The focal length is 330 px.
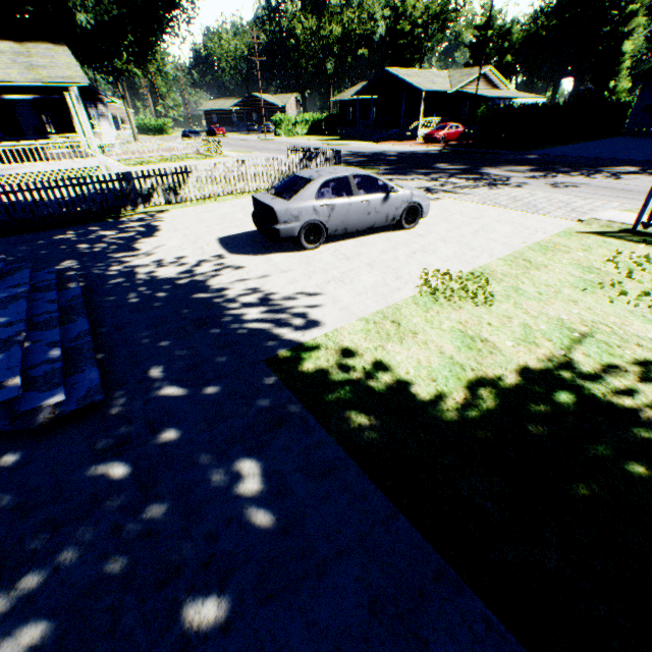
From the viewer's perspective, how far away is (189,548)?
8.28ft

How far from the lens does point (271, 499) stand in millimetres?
2826

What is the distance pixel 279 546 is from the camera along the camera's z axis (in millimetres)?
2518

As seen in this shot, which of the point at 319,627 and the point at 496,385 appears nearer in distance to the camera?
the point at 319,627

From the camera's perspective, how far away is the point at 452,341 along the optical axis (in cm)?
468

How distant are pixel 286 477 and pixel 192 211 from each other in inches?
443

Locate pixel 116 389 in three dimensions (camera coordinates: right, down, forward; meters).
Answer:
(-2.60, 0.79, 4.04)

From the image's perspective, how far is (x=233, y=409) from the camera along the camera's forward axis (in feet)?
12.2

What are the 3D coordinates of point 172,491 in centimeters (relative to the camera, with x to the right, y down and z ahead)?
(-137, 148, 292)

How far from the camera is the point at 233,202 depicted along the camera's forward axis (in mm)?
12805

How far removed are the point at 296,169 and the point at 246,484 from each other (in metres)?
15.1

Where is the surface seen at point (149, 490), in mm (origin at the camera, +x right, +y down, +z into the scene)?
(-1588, 1479, 2930)

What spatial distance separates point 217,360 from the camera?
4480 mm

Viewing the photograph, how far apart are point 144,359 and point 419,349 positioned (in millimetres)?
3836

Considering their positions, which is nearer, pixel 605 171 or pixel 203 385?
pixel 203 385

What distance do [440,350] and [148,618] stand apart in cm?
396

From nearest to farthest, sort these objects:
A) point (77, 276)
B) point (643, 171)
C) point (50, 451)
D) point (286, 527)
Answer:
point (286, 527), point (50, 451), point (77, 276), point (643, 171)

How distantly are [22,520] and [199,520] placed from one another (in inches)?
59.1

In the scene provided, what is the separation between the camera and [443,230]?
898cm

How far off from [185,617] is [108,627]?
500 mm

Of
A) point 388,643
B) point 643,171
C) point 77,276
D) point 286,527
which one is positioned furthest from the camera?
point 643,171

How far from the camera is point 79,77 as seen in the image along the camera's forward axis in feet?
54.7

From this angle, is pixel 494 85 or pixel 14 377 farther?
pixel 494 85
